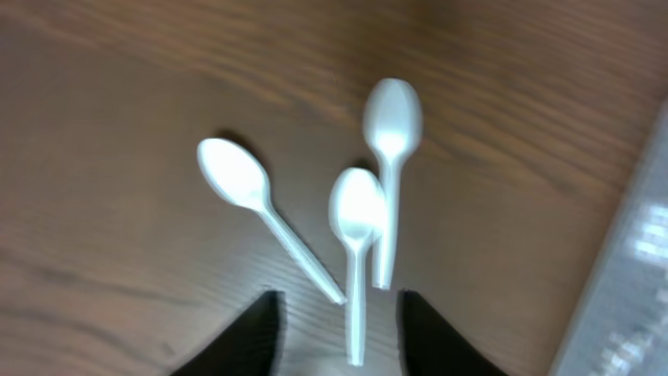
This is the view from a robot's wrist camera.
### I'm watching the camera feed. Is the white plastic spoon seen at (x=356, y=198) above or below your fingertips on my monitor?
Above.

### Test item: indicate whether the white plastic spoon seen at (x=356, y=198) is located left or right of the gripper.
Right.

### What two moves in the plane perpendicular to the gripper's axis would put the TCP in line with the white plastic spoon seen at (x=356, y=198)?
Right 16 millimeters / down 53 millimeters.

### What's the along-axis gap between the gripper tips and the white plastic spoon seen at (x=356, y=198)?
167 millimeters.

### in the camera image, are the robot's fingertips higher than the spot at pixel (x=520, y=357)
Yes.

